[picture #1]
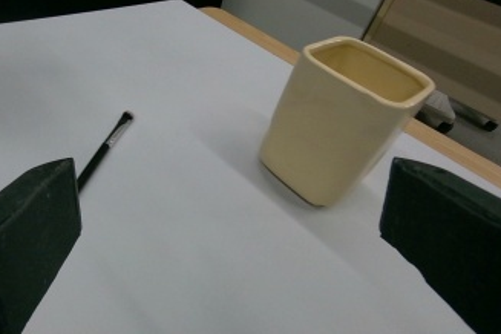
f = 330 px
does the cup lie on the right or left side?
Right
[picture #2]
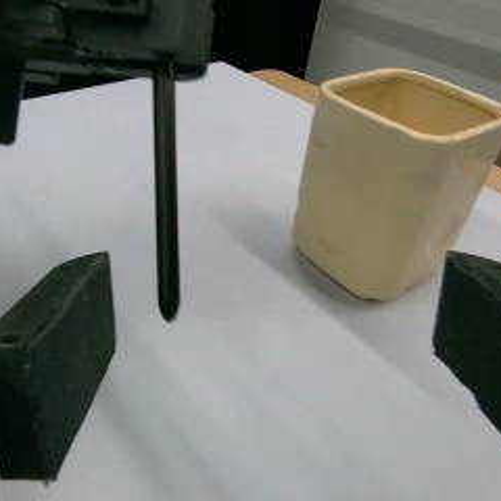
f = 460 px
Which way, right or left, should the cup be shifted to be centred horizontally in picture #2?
Left
